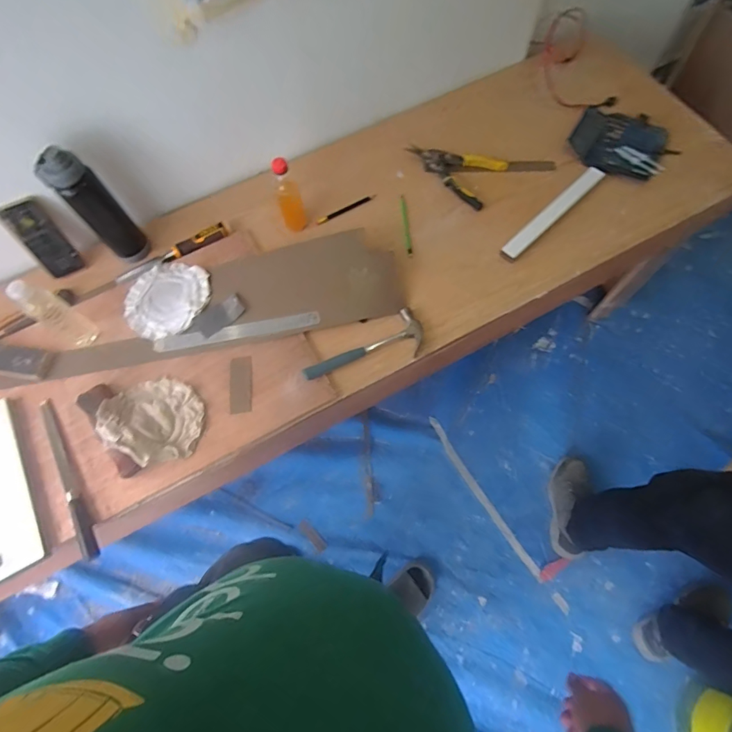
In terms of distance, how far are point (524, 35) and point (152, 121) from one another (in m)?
0.900

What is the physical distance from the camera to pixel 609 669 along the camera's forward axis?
115.2 cm

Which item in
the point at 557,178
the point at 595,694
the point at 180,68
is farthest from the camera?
the point at 557,178

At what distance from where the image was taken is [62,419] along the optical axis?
82.7cm

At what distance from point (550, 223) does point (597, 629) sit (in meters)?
1.090

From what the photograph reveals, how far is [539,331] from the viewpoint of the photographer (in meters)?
1.521

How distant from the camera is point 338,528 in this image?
1.333 meters

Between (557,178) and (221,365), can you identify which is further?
(557,178)

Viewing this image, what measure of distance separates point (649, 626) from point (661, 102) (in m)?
1.352

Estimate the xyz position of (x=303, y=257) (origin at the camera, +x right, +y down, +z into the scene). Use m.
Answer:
(-0.129, -0.226, 0.903)

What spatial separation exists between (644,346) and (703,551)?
38.11 inches

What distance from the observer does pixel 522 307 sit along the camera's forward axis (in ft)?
2.949

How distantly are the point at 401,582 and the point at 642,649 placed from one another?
0.664 meters

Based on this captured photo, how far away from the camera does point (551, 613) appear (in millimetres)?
1205

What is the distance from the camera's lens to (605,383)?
1420 millimetres

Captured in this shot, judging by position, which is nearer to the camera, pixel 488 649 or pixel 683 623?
pixel 683 623

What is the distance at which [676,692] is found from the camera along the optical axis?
1.116 m

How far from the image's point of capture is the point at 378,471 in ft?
4.479

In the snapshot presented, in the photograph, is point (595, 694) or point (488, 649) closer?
point (595, 694)

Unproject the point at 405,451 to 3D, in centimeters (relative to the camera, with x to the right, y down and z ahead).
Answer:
(12.4, 27.0, 137.4)

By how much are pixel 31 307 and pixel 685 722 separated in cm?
174.5

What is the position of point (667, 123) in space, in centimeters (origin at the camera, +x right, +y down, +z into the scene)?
(72.2, -58.2, 104.0)

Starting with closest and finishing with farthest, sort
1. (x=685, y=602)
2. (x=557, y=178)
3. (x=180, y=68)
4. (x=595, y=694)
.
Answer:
1. (x=595, y=694)
2. (x=180, y=68)
3. (x=557, y=178)
4. (x=685, y=602)
